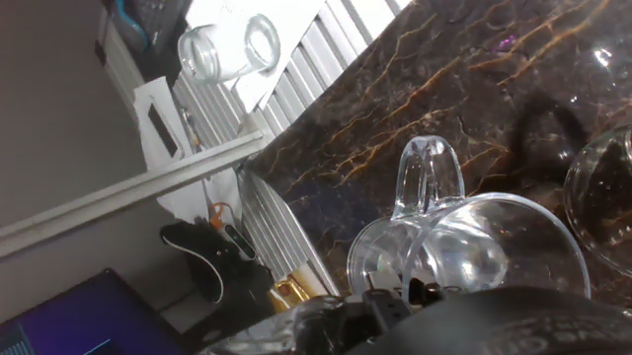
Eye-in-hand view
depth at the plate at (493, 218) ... Plate not found.
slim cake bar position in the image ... Slim cake bar not visible.
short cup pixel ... (605, 197)
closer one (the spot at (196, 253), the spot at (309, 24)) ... The spot at (309, 24).
